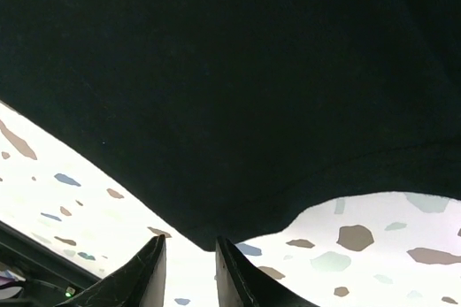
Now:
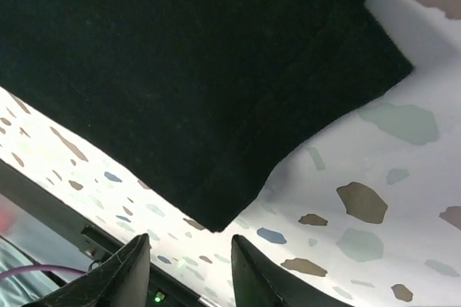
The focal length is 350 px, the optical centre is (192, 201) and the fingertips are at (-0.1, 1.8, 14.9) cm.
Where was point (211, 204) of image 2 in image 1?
[226, 231]
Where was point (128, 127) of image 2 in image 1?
[158, 154]
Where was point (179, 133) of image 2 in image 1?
[221, 170]
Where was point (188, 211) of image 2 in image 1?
[193, 233]
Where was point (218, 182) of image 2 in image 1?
[246, 215]
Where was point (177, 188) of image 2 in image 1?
[193, 215]
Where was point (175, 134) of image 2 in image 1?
[216, 170]
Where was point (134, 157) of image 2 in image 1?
[151, 181]
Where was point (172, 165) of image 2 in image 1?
[197, 194]
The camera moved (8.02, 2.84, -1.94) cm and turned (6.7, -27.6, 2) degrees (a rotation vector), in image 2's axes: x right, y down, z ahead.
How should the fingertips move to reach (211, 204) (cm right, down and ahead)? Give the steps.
Same point in image 1: (226, 231)
Lens distortion: small
Corrected for the turn = (226, 231) rotated by (-6.7, 27.6, -2) degrees = (426, 279)
Disparity in x = 426 - 211 = 215 px
Pixels from centre = 426 - 192 = 234 px
Depth = (focal length · move right - pixels from centre · move ahead) / disparity = (350 · 8.02 - 234 · (-1.94)) / 215 = (2807 - (-453.96)) / 215 = 3260.96 / 215 = 15.2 cm
Right of the camera = (x - centre x) · depth / focal length = (211 - 192) · 15.2 / 350 = 0.8 cm
Down from the camera = (y - centre y) · depth / focal length = (204 - 201) · 15.2 / 350 = 0.1 cm
Offset = (right, down, depth) - fingertips = (0.8, 0.1, 15.2) - (-0.1, 1.8, 14.9) = (0.9, -1.7, 0.3) cm
Would closing now pinch that exact spot? maybe
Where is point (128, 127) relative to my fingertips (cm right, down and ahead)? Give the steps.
Same point in image 1: (158, 154)
Lens distortion: small
Corrected for the turn = (158, 154) rotated by (-6.7, 27.6, -2) degrees = (332, 192)
Disparity in x = 332 - 128 = 204 px
Pixels from centre = 332 - 192 = 140 px
Depth = (focal length · move right - pixels from centre · move ahead) / disparity = (350 · 8.02 - 140 · (-1.94)) / 204 = (2807 - (-271.6)) / 204 = 3078.6 / 204 = 15.1 cm
Right of the camera = (x - centre x) · depth / focal length = (128 - 192) · 15.1 / 350 = -2.8 cm
Down from the camera = (y - centre y) · depth / focal length = (127 - 201) · 15.1 / 350 = -3.2 cm
Offset = (right, down, depth) - fingertips = (-2.8, -3.2, 15.1) - (-0.1, 1.8, 14.9) = (-2.7, -5.0, 0.2) cm
Would closing now pinch that exact spot? no
